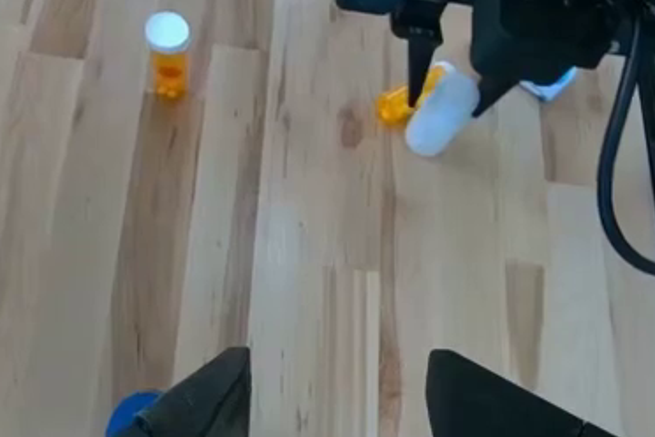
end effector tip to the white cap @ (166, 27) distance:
314 mm
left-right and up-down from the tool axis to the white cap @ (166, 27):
left 93 mm; up 81 mm
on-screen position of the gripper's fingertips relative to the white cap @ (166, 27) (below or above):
below
